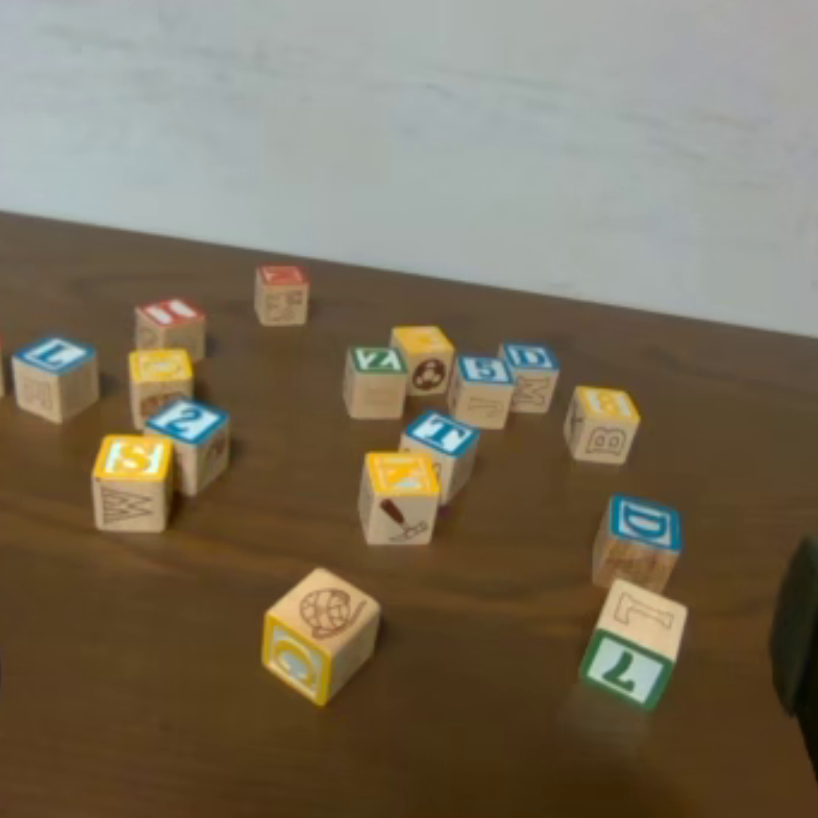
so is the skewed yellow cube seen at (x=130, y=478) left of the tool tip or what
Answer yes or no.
Yes.
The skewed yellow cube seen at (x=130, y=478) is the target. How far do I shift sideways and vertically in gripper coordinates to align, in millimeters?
left 105 / down 99
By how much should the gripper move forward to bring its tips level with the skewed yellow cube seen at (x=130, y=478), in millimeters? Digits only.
204
